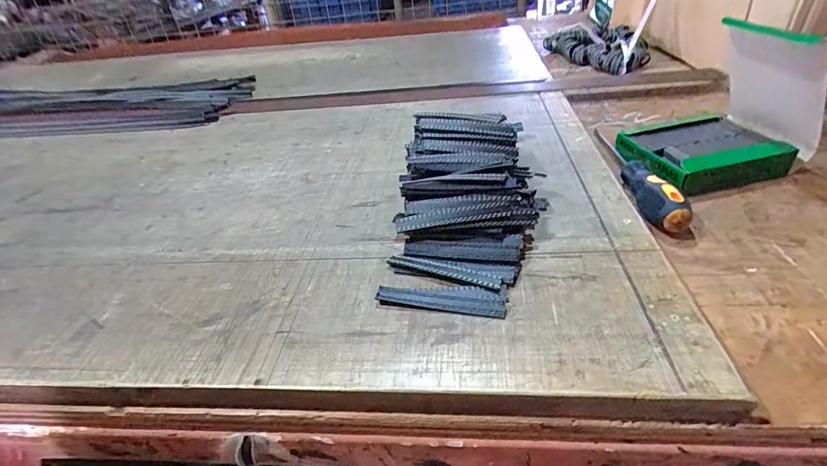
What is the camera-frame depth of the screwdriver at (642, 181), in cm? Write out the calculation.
Edge pixels: (594, 133), (691, 206)
True span across the view ≈ 12.2 cm
Span in the image = sqrt((691 - 594)^2 + (206 - 133)^2) = 121 px
Focal length ≈ 420 px
Depth = focal length * true span / span in the image = 420 * 12.2 / 121 = 42.3 cm
